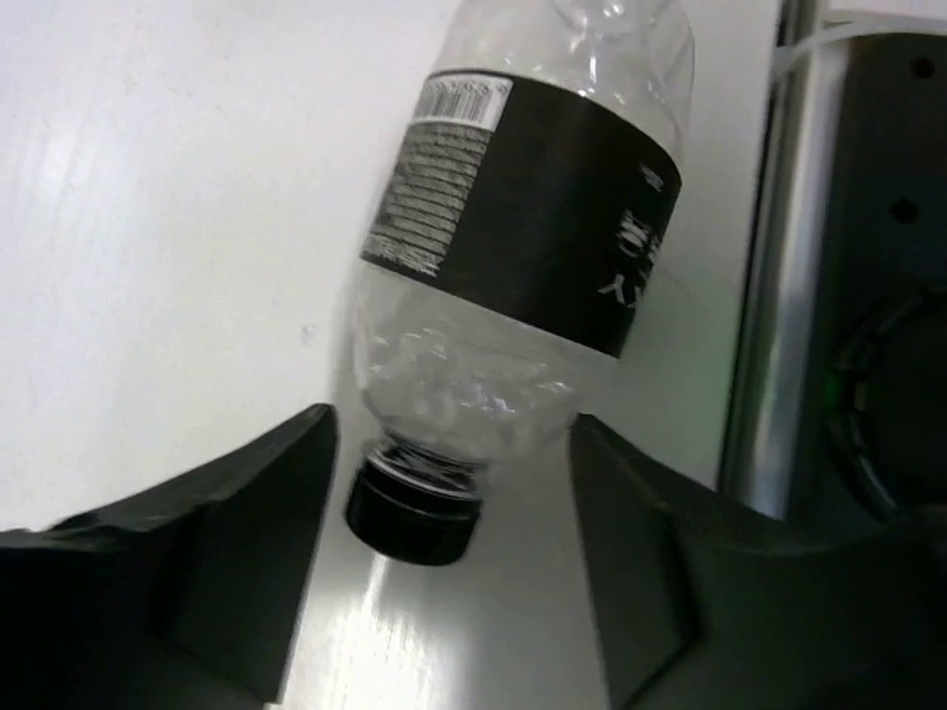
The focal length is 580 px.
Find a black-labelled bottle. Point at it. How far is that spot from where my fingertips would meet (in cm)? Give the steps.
Where the fingertips would meet: at (449, 425), depth ≈ 14.9 cm
Black-labelled bottle: at (514, 237), depth ≈ 11.0 cm
Ahead = object depth − fingertip depth = 11.0 − 14.9 = -3.9 cm
Right of the fingertips ≈ 1.4 cm
Down from the fingertips ≈ -4.0 cm
Distance = √(ahead² + right² + down²) = √((-3.9)² + 1.4² + (-4.0)²) = 5.8 cm
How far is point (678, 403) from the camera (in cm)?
16.0
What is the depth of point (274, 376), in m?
0.166
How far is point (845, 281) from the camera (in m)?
0.152
